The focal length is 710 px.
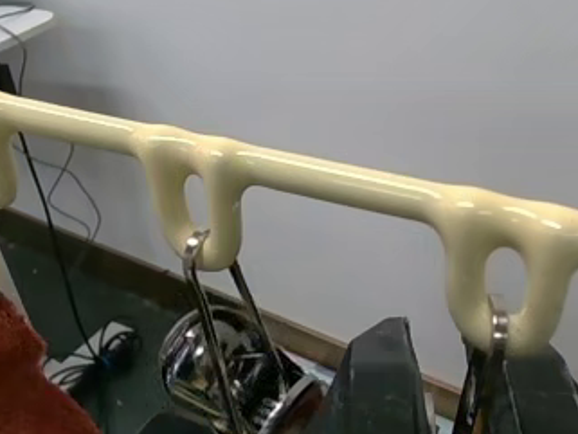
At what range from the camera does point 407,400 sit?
0.240 ft

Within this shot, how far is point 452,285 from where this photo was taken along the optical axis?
85 mm

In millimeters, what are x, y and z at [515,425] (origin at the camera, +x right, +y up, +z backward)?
(23, -22, -69)

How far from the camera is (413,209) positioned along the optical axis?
0.277ft

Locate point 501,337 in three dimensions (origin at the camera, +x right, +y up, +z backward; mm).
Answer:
(26, -14, -81)

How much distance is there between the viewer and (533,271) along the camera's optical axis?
0.079 meters

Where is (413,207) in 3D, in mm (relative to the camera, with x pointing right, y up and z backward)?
(15, 1, -84)

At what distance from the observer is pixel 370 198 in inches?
3.40

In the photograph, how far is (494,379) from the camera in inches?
3.05

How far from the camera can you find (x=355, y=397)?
0.244 ft

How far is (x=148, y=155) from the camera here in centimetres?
10.1

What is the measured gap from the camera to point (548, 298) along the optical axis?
0.079 m
